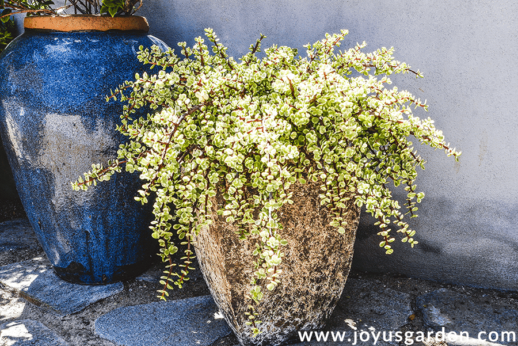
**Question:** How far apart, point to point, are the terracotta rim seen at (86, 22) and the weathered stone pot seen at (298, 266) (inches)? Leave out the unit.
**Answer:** 26.0

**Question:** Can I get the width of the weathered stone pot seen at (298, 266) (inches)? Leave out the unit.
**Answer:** 11.7

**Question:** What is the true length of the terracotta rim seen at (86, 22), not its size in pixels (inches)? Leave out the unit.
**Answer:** 10.2

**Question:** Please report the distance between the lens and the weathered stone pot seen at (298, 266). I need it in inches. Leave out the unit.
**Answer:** 39.0

